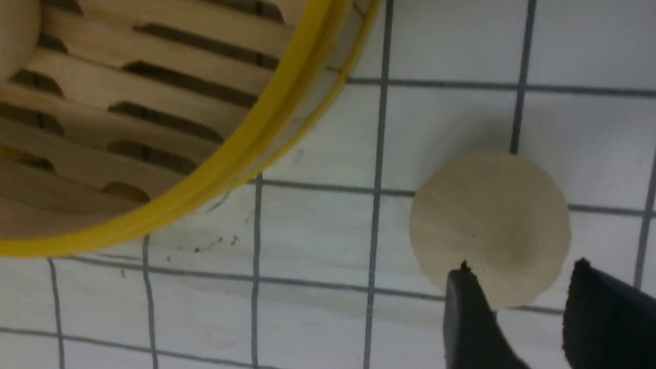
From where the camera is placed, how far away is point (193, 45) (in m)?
0.155

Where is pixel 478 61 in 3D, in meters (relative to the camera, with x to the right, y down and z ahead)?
(0.049, -0.046, 0.164)

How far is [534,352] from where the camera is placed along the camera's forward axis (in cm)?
17.7

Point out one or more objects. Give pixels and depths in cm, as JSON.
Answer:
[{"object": "bun", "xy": [490, 220], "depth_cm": 14.6}]

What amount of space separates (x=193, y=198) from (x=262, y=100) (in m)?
0.034

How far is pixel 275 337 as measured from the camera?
0.205m

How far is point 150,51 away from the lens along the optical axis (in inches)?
6.15

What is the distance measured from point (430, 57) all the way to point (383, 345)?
0.377 ft

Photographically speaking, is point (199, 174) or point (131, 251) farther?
point (131, 251)

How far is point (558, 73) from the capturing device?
0.155m

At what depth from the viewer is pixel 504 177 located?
14.4 cm

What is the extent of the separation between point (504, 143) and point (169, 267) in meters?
0.153

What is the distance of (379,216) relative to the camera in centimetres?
18.1

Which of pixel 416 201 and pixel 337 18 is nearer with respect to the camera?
pixel 337 18

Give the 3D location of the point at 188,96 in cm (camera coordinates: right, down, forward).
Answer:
(-5.0, -3.2, 15.6)

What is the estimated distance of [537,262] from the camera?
5.90 inches

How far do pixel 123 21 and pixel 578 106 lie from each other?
0.154m

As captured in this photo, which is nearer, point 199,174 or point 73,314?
point 199,174
